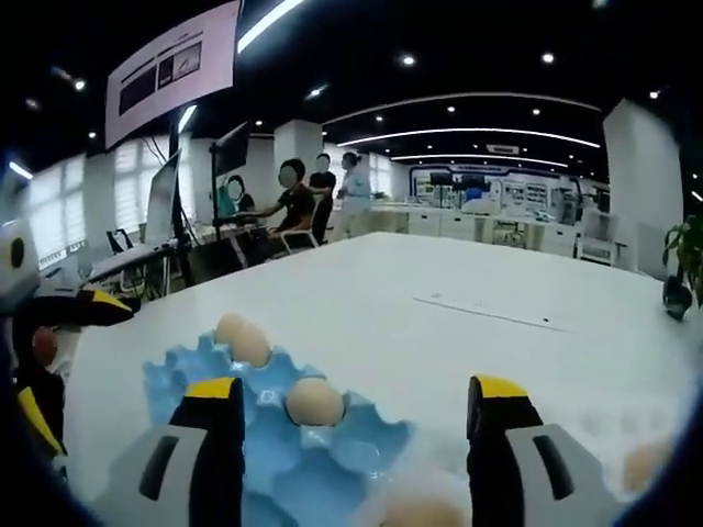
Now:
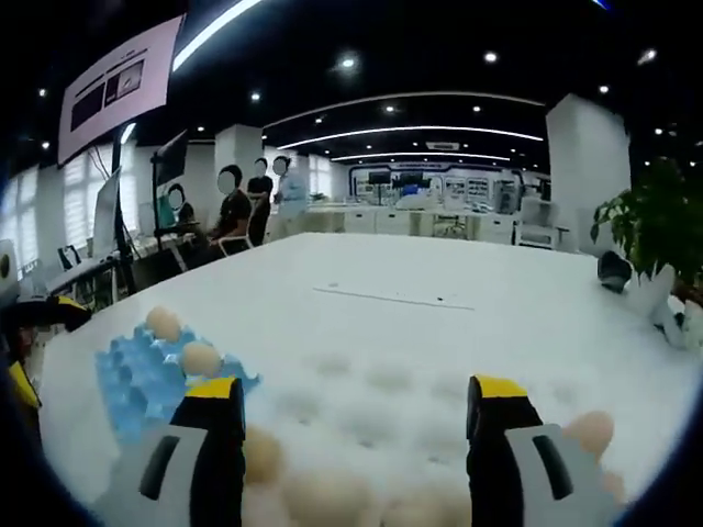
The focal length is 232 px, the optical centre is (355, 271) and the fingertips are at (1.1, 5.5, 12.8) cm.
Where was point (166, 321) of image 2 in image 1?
[246, 335]
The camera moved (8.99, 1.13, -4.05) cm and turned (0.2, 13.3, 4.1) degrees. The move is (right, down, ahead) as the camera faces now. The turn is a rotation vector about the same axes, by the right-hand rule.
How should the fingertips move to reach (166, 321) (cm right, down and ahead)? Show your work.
Match in image 1: (246, 335)
Lens distortion: too large to triangulate
Estimated depth ≈ 20.8 cm
Right of the camera ≈ -22.9 cm
Down from the camera ≈ 6.0 cm
Offset = (right, down, depth) - fingertips = (-22.9, 6.0, 20.8) - (1.1, 5.5, 12.8) = (-24.0, 0.5, 8.0) cm
Would closing now pinch that exact spot? no
